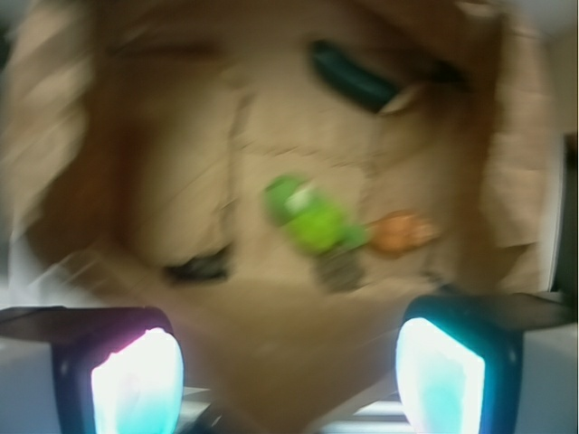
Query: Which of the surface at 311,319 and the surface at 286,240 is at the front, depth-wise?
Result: The surface at 311,319, by the look of it.
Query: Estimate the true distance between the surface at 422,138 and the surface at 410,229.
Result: Looks like 70 millimeters.
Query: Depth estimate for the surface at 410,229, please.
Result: 200 millimeters from the camera.
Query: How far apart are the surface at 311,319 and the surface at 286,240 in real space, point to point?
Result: roughly 61 millimeters
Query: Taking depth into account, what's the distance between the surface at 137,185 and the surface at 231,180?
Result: About 70 millimeters apart.
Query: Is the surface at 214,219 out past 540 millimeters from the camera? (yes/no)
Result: No.
